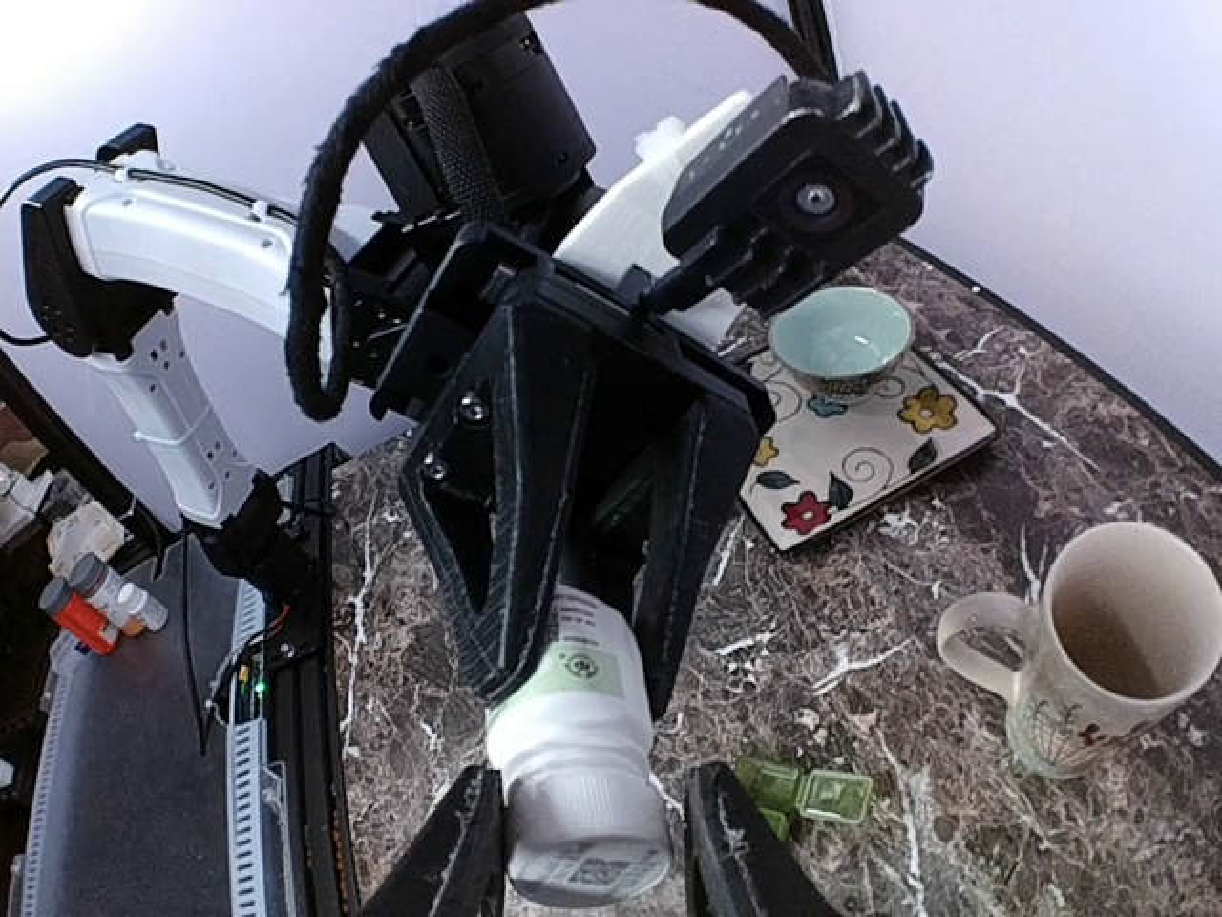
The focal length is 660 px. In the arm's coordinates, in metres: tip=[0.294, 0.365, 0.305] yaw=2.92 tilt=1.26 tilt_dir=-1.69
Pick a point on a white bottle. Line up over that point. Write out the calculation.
White bottle: pixel (569, 740)
Spot straight below the gripper: (595, 792)
Error right in the picture ≈ -0.003 m
Error up in the picture ≈ 0.008 m
Picture right, in the arm's axes = (cos(yaw), sin(yaw)) = (cos(2.92), sin(2.92)) = (-0.976, 0.220)
Picture up, in the arm's axes = (-sin(yaw), cos(yaw)) = (-0.220, -0.976)
Move = error right × picture right + error up × picture up = -0.003 × (-0.976, 0.220) + 0.008 × (-0.220, -0.976) = (0.001, -0.008) m
Goal = tip + move = (0.294, 0.365) + (0.001, -0.008) = (0.295, 0.357) m
Distance to move = √(0.001² + (-0.008)²) = 0.008 m
Already lined up (within 0.02 m)? 0.008 < 0.02, so yes
